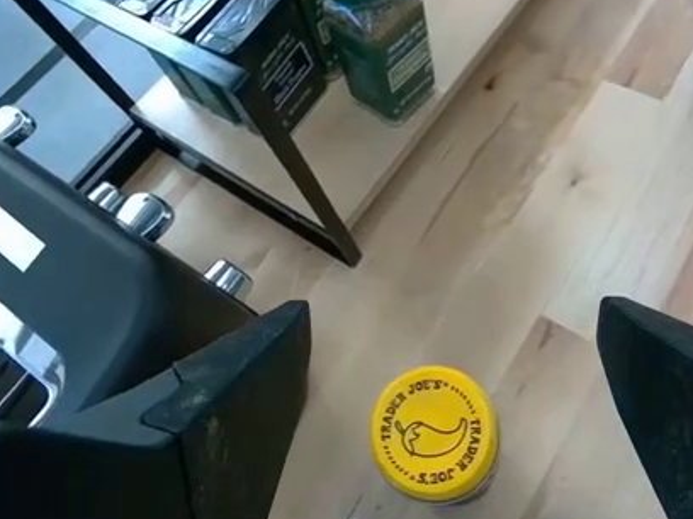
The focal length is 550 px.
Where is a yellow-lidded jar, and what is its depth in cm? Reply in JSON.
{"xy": [433, 431], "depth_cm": 20.9}
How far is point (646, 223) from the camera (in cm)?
34.8
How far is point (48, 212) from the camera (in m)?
0.207
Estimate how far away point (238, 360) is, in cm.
7.7
